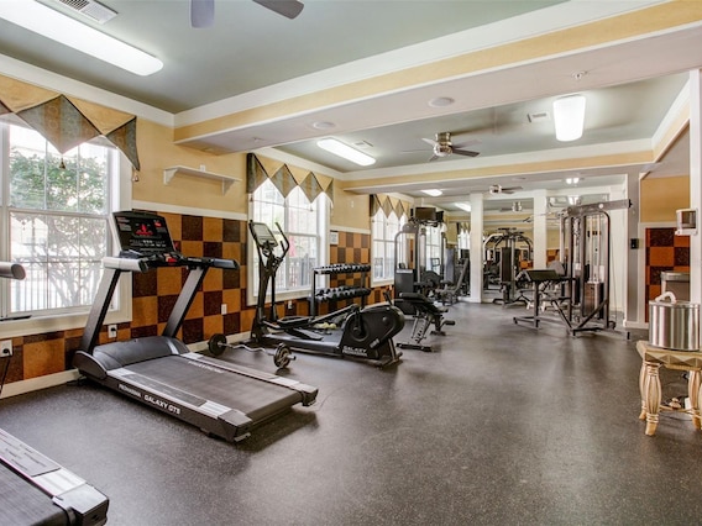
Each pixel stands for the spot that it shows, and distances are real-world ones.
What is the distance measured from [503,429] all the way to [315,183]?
489 cm

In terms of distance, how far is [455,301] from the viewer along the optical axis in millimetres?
9755

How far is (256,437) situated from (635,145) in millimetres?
6201

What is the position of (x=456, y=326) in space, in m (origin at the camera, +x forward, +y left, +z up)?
(6.61, -1.77, -1.07)

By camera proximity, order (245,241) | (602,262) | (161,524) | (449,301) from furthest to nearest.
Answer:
1. (449,301)
2. (602,262)
3. (245,241)
4. (161,524)

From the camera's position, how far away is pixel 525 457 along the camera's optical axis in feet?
7.65

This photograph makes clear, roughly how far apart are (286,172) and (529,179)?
406cm

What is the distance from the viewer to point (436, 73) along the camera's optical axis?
2.95 m

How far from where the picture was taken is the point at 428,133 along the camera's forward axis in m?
5.16

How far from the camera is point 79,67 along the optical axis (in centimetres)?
335

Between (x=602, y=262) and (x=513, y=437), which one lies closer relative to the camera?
(x=513, y=437)

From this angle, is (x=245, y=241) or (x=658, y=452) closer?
(x=658, y=452)

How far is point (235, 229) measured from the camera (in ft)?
17.0

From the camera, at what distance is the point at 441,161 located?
671cm

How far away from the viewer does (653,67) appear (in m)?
2.72

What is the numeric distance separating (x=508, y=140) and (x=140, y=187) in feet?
15.4

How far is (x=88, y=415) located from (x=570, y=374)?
4.27m

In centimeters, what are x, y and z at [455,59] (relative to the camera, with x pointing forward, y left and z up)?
(289, -76, 149)

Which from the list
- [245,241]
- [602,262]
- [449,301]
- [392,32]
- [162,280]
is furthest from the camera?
[449,301]

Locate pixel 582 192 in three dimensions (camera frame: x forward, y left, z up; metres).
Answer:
(9.14, -5.33, 1.64)

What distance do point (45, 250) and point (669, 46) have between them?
497cm

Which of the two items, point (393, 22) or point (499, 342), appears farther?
point (499, 342)

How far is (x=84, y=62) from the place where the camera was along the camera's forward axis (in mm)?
3260
